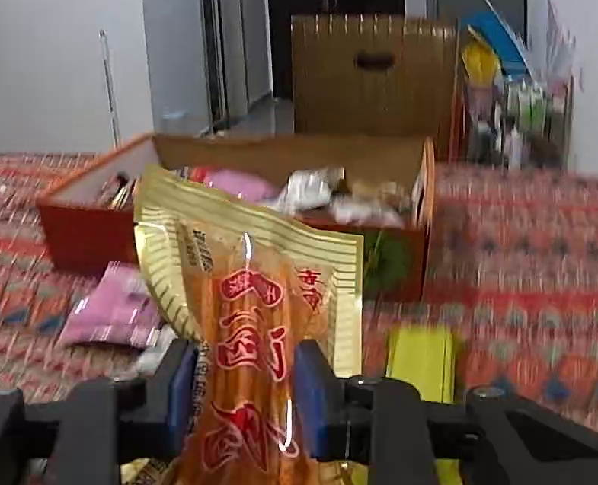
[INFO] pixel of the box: (x=91, y=227)
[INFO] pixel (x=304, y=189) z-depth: 22.1 inches
